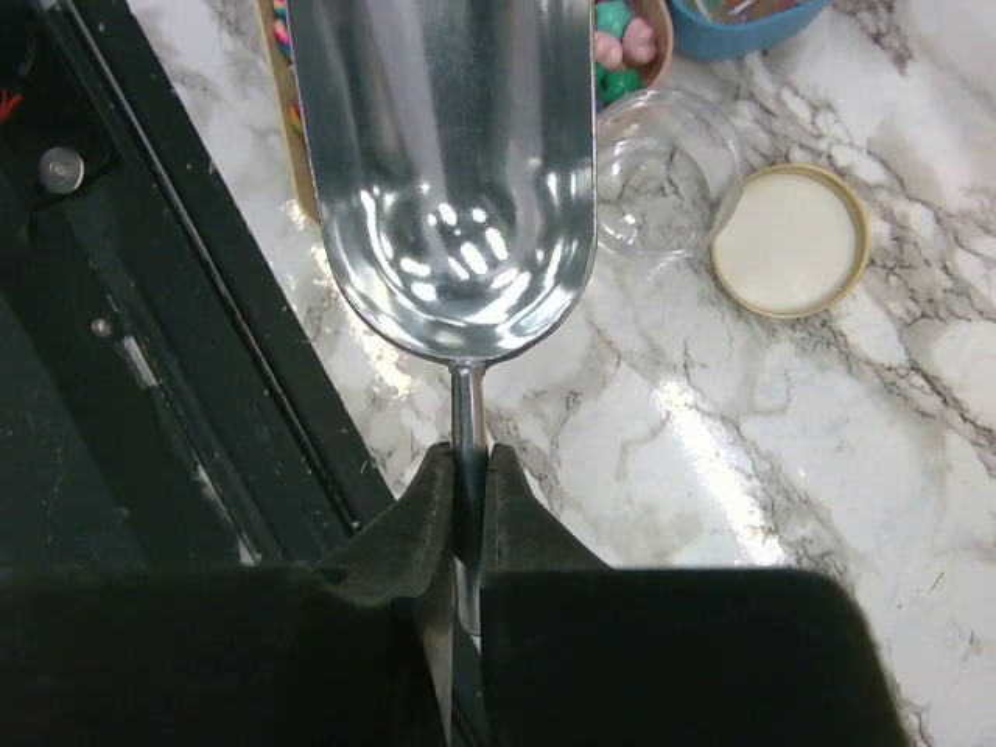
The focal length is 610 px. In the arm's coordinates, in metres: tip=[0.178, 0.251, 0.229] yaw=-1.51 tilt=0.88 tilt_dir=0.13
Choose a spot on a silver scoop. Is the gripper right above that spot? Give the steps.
Silver scoop: pixel (447, 108)
Going straight down, the gripper lands at: (525, 411)
Gap right in the image ~ 0.000 m
Gap up in the image ~ 0.068 m
Image right, in the arm's axes = (cos(yaw), sin(yaw)) = (cos(-1.51), sin(-1.51)) = (0.061, -0.998)
Image up, in the arm's axes = (-sin(yaw), cos(yaw)) = (0.998, 0.061)
Move = gap right * image right + gap up * image up = 0.000 * (0.061, -0.998) + 0.068 * (0.998, 0.061) = (0.068, 0.004) m
Goal = tip + move = (0.178, 0.251) + (0.068, 0.004) = (0.246, 0.255) m
Length of the move = sqrt(0.068**2 + 0.004**2) = 0.068 m
Lined up (within 0.02 m)? 0.068 >= 0.02, so no
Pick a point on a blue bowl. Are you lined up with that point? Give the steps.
Blue bowl: pixel (701, 39)
Going straight down, the gripper lands at: (525, 411)
Gap right in the image ~ 0.098 m
Gap up in the image ~ 0.197 m
Image right, in the arm's axes = (cos(yaw), sin(yaw)) = (cos(-1.51), sin(-1.51)) = (0.061, -0.998)
Image up, in the arm's axes = (-sin(yaw), cos(yaw)) = (0.998, 0.061)
Move = gap right * image right + gap up * image up = 0.098 * (0.061, -0.998) + 0.197 * (0.998, 0.061) = (0.203, -0.086) m
Goal = tip + move = (0.178, 0.251) + (0.203, -0.086) = (0.381, 0.165) m
Length of the move = sqrt(0.203**2 + (-0.086)**2) = 0.220 m
Lined up (within 0.02 m)? 0.220 >= 0.02, so no
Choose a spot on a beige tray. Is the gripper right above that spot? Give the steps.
Beige tray: pixel (285, 92)
Going straight down, the gripper lands at: (525, 411)
Gap right in the image ~ -0.131 m
Gap up in the image ~ 0.182 m
Image right, in the arm's axes = (cos(yaw), sin(yaw)) = (cos(-1.51), sin(-1.51)) = (0.061, -0.998)
Image up, in the arm's axes = (-sin(yaw), cos(yaw)) = (0.998, 0.061)
Move = gap right * image right + gap up * image up = -0.131 * (0.061, -0.998) + 0.182 * (0.998, 0.061) = (0.174, 0.142) m
Goal = tip + move = (0.178, 0.251) + (0.174, 0.142) = (0.352, 0.393) m
Length of the move = sqrt(0.174**2 + 0.142**2) = 0.225 m
Lined up (within 0.02 m)? 0.225 >= 0.02, so no
